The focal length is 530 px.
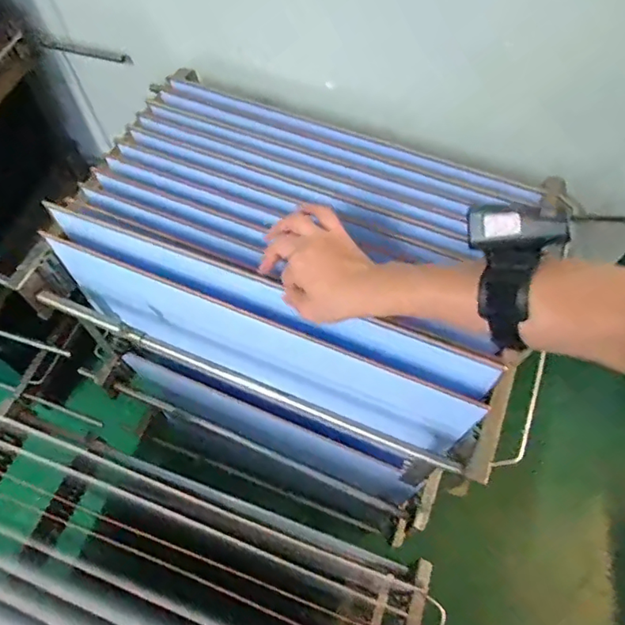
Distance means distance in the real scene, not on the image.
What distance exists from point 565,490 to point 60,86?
139.7 centimetres

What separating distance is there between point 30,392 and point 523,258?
118.7cm

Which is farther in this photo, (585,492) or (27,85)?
(585,492)

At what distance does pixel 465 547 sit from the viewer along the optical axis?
4.412 feet

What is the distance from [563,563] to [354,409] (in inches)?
36.21

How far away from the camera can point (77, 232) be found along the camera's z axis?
2.003ft

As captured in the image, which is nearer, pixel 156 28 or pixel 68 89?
pixel 156 28

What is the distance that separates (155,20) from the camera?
78.7 centimetres

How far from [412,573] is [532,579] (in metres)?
0.72

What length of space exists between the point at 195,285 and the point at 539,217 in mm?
369

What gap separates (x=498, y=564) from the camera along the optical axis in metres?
1.32

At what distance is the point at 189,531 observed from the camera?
2.378 feet

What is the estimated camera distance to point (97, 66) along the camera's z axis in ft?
2.87

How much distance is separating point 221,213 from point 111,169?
6.39 inches

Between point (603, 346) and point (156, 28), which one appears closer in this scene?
point (603, 346)

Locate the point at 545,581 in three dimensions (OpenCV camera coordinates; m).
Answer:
(0.539, 0.624, 1.279)

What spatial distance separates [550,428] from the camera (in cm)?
128.6

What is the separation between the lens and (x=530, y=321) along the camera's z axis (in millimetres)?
392

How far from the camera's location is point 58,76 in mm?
961

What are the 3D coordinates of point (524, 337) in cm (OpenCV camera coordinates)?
(15.9, 1.8, 40.7)

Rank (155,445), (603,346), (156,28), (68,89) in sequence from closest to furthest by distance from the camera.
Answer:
1. (603,346)
2. (156,28)
3. (68,89)
4. (155,445)

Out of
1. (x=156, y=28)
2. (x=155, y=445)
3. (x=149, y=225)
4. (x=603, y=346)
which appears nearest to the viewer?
(x=603, y=346)

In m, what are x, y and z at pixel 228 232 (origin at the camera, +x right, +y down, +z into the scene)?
(-0.100, -0.094, 0.621)
